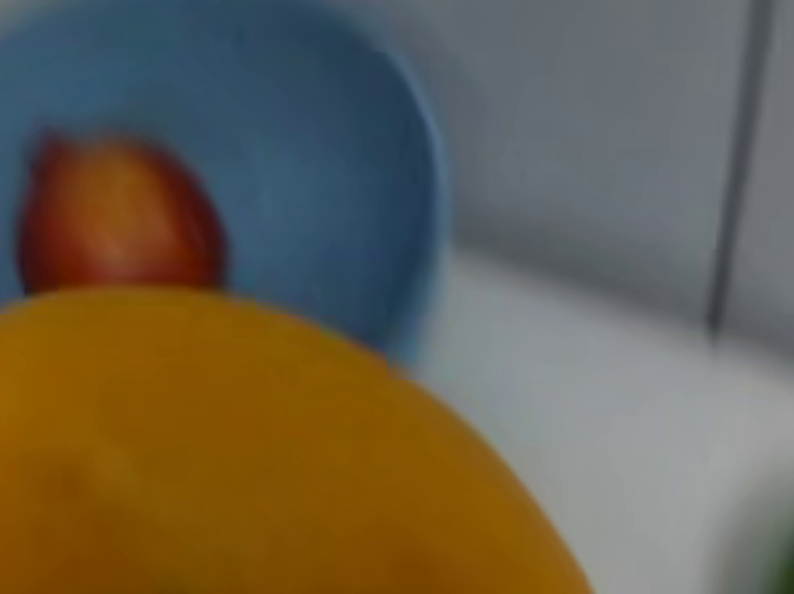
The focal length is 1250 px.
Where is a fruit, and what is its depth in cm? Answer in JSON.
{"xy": [116, 212], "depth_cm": 42.6}
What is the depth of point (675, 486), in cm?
39.7
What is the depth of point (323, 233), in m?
0.437
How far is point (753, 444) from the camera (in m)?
0.398
